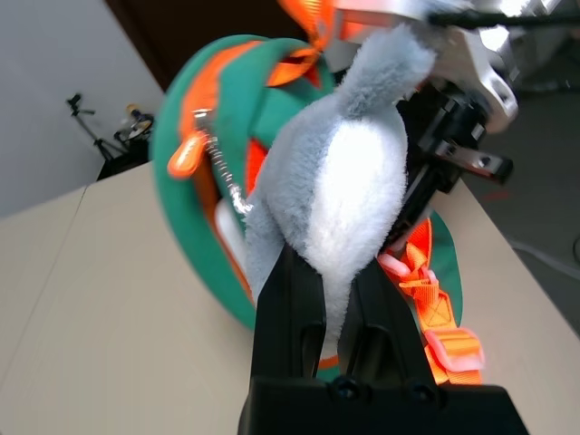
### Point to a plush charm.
<353, 173>

